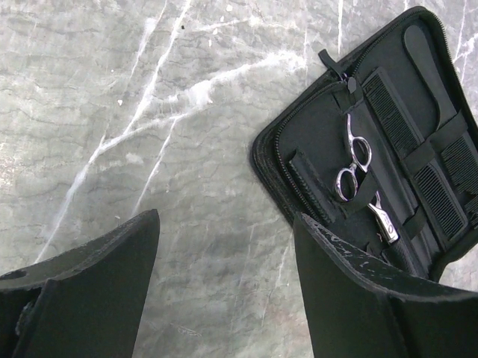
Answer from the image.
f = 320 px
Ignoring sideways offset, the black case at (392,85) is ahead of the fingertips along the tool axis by 0.145 m.
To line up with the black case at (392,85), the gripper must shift right.
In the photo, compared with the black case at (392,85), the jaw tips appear lower.
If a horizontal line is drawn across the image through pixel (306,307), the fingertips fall above it.
